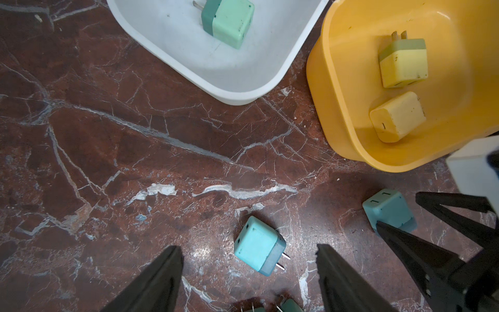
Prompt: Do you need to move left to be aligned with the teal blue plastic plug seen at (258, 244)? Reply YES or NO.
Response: NO

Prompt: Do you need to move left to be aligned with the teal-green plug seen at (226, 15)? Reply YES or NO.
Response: YES

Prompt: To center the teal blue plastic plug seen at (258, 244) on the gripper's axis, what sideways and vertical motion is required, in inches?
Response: The alignment correction needed for the teal blue plastic plug seen at (258, 244) in the gripper's own frame is 0.4 in right and 2.9 in down.

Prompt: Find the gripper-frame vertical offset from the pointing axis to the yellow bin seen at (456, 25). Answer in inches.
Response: In the end effector's frame, the vertical correction needed to align with the yellow bin seen at (456, 25) is 5.0 in up.

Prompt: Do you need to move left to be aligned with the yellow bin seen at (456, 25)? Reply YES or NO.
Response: NO

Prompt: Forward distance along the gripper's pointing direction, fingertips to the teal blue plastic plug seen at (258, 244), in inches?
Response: The forward distance from the fingertips along the tool axis to the teal blue plastic plug seen at (258, 244) is 2.5 in.

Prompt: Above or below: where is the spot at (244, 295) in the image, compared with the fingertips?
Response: In the image, the spot at (244, 295) is below the fingertips.

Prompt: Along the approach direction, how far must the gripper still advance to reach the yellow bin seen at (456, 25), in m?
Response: The forward offset of the yellow bin seen at (456, 25) from the gripper's fingertips along the approach axis is 0.219 m.

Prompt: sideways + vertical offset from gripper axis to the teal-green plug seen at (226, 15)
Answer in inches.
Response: Aligning the claw with the teal-green plug seen at (226, 15) in the tool frame takes 0.9 in left and 5.0 in up.

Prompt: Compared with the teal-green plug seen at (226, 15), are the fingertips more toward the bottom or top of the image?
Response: The fingertips are closer to the bottom edge than the teal-green plug seen at (226, 15).

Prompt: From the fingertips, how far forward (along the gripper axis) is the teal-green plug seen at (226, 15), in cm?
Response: The approach depth from the fingertips to the teal-green plug seen at (226, 15) is about 15.8 cm.

